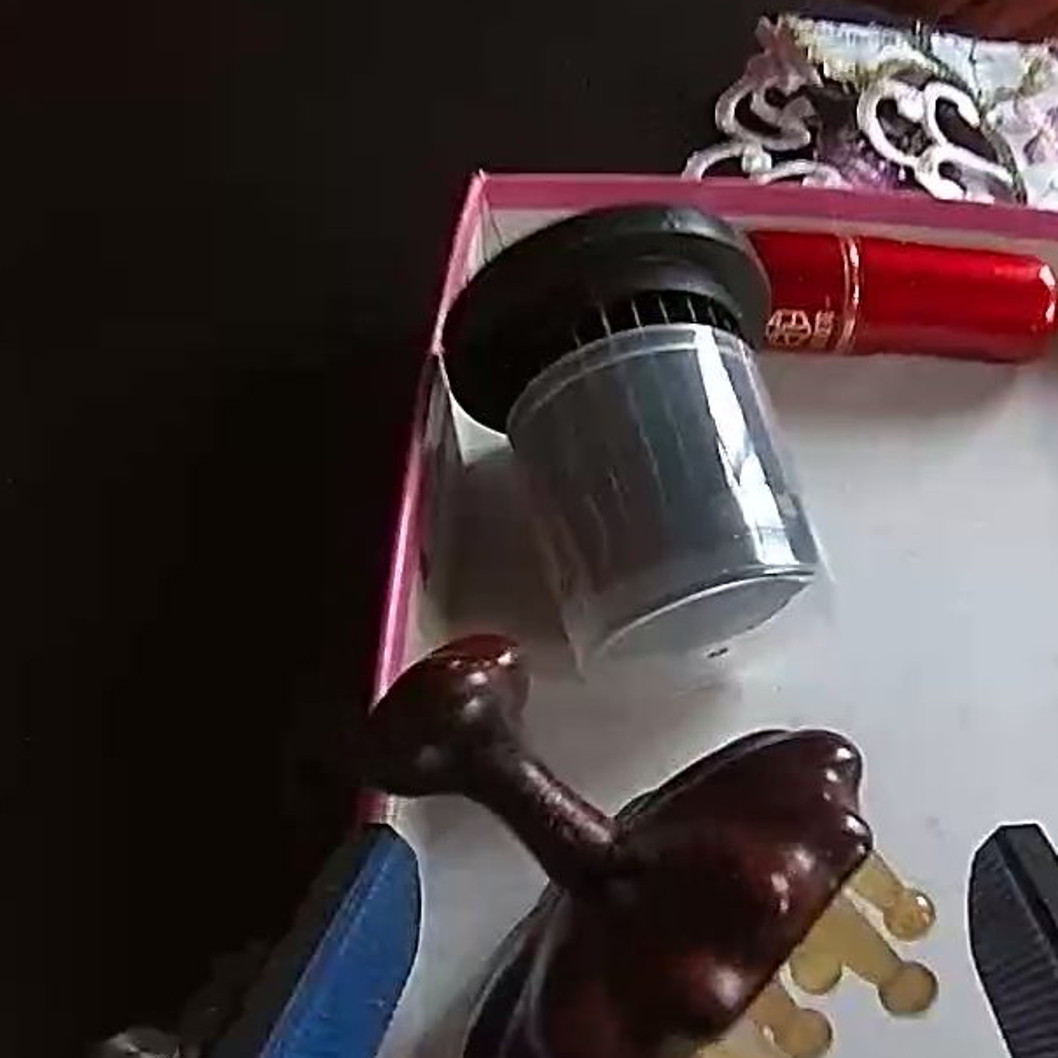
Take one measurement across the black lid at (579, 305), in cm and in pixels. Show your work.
True size ≈ 5.3 cm
Endpoints: (445, 356), (748, 243)
Size in the image = √((748 - 445)² + (356 - 243)²) = 323 px
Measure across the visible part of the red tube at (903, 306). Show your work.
True size ≈ 2.4 cm
Endpoints: (901, 353), (906, 239)
Size in the image = √((906 - 901)² + (353 - 239)²) = 114 px
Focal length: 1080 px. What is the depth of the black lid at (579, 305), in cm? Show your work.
Distance = focal length × true size / size in the image = 1080 × 5.3 / 323 = 17.7 cm
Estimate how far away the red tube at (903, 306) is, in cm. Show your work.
Distance = focal length × true size / size in the image = 1080 × 2.4 / 114 = 22.7 cm
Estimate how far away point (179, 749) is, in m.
0.166
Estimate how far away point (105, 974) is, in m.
0.142
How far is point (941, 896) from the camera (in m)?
0.161
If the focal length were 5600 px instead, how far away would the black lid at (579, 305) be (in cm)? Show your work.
Distance = focal length × true size / size in the image = 5600 × 5.3 / 323 = 91.9 cm
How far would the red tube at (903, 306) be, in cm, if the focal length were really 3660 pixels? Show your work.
Distance = focal length × true size / size in the image = 3660 × 2.4 / 114 = 77.1 cm
